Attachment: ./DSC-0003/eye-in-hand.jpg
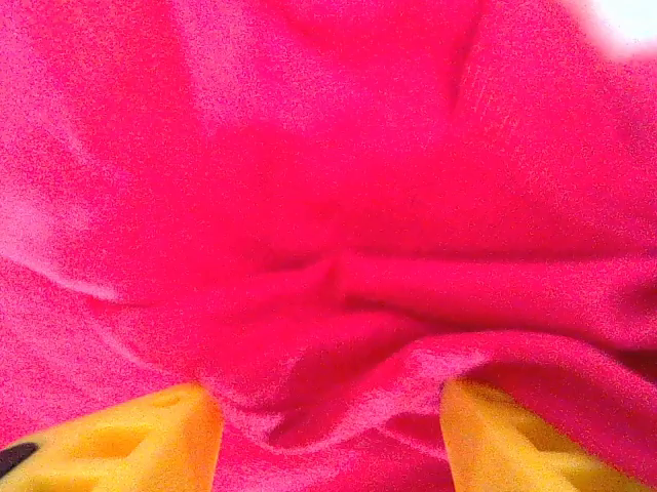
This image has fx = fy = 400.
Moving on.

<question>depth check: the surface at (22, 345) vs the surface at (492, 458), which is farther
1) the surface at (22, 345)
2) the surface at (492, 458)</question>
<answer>1</answer>
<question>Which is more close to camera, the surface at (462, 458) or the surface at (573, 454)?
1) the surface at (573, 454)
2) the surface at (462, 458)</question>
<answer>1</answer>
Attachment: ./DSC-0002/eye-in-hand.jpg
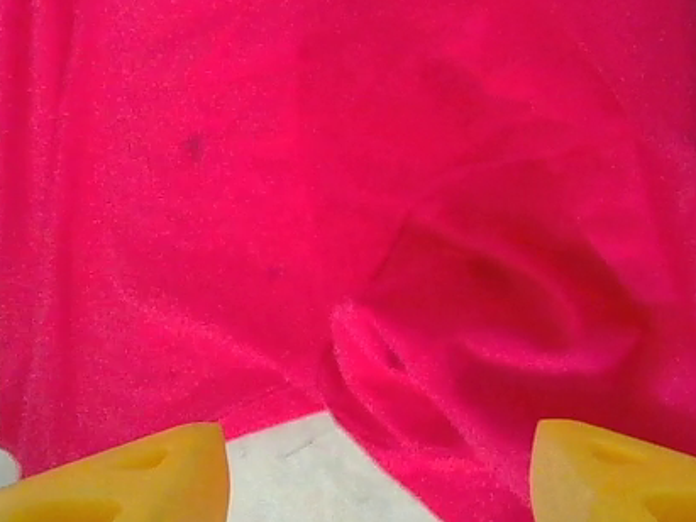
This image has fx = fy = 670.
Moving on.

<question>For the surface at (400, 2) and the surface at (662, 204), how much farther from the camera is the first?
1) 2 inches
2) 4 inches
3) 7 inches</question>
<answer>1</answer>
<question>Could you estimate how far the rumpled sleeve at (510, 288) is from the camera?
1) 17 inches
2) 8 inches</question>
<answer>2</answer>
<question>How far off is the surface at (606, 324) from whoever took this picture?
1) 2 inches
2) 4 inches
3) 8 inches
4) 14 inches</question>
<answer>3</answer>
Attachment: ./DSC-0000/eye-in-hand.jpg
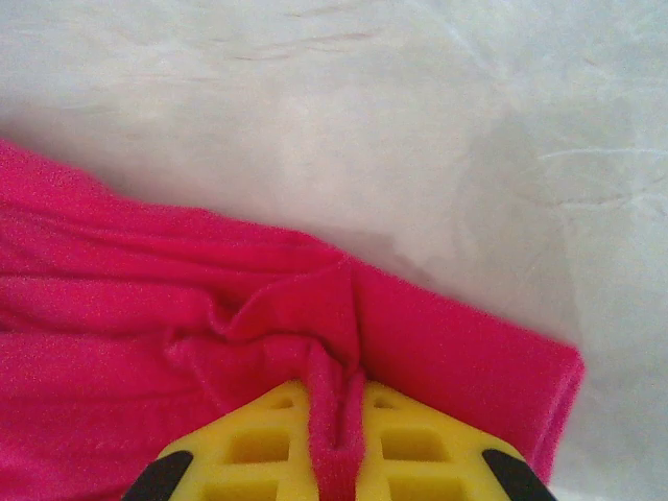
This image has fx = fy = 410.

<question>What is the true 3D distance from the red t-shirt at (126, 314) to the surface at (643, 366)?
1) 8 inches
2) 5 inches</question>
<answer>2</answer>
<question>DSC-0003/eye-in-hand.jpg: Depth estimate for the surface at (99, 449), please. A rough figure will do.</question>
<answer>3 inches</answer>
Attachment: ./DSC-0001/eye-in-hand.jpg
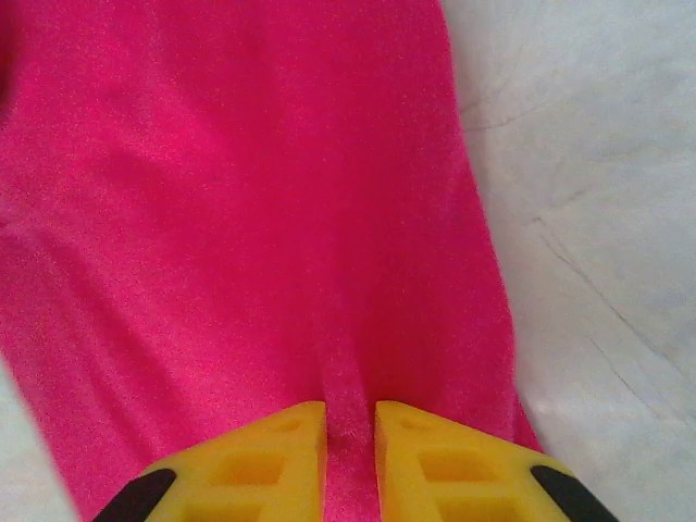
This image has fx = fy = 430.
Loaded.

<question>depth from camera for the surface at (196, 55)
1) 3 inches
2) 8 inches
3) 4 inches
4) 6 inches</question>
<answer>3</answer>
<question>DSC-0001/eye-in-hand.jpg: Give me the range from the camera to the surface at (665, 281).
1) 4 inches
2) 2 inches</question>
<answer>1</answer>
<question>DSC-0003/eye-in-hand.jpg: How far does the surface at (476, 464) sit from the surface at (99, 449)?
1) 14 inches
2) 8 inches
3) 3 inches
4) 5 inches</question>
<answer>3</answer>
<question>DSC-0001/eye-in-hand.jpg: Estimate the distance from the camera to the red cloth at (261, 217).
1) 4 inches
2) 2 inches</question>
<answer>1</answer>
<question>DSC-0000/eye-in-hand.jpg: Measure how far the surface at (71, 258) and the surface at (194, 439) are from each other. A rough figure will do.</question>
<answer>3 inches</answer>
